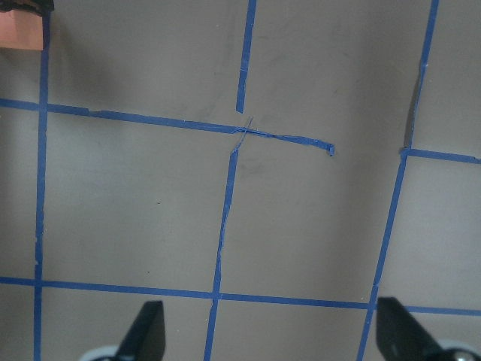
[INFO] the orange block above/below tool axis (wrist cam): up by 20.0 centimetres
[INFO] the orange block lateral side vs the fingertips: left
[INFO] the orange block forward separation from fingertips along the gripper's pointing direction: 22.8 centimetres
